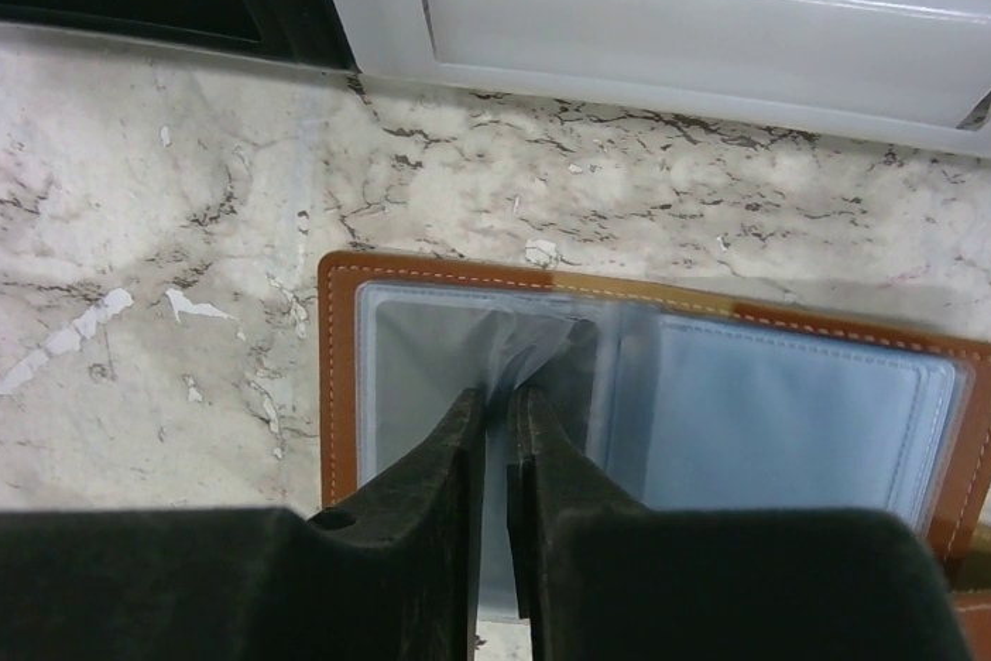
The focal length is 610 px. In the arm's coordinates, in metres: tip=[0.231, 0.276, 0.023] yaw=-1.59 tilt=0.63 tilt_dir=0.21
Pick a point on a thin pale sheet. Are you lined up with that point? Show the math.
Thin pale sheet: at (527, 353)
Where the gripper would land if it went straight down: (510, 385)
Offset right in the image ≈ 0.006 m
Offset up in the image ≈ 0.011 m
Image right, in the arm's axes = (cos(yaw), sin(yaw)) = (cos(-1.59), sin(-1.59)) = (-0.019, -1.000)
Image up, in the arm's axes = (-sin(yaw), cos(yaw)) = (1.000, -0.019)
Move = offset right × image right + offset up × image up = 0.006 × (-0.019, -1.000) + 0.011 × (1.000, -0.019) = (0.011, -0.006) m
Target = tip + move = (0.231, 0.276) + (0.011, -0.006) = (0.242, 0.270) m
Length of the move = √(0.011² + (-0.006)²) = 0.013 m
Lined up (within 0.02 m)? 0.013 < 0.02, so yes
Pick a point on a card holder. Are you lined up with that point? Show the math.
Card holder: at (774, 407)
Where the gripper would land if it went straight down: (510, 385)
Offset right in the image ≈ 0.065 m
Offset up in the image ≈ 0.000 m
Image right, in the arm's axes = (cos(yaw), sin(yaw)) = (cos(-1.59), sin(-1.59)) = (-0.019, -1.000)
Image up, in the arm's axes = (-sin(yaw), cos(yaw)) = (1.000, -0.019)
Move = offset right × image right + offset up × image up = 0.065 × (-0.019, -1.000) + 0.000 × (1.000, -0.019) = (-0.001, -0.065) m
Target = tip + move = (0.231, 0.276) + (-0.001, -0.065) = (0.230, 0.211) m
Length of the move = √((-0.001)² + (-0.065)²) = 0.065 m
Lined up (within 0.02 m)? 0.065 ≥ 0.02, so no
